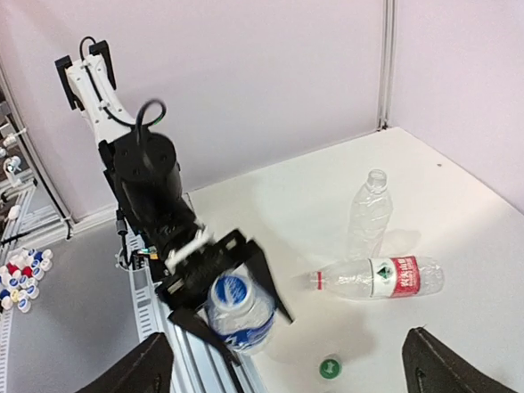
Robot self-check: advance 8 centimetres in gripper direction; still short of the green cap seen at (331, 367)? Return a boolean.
True
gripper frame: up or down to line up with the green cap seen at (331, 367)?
down
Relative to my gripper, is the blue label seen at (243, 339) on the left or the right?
left
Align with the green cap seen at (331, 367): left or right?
right
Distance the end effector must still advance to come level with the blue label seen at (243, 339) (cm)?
10.8
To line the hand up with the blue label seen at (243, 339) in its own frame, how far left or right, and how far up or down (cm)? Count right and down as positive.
(-3.6, 13.0)
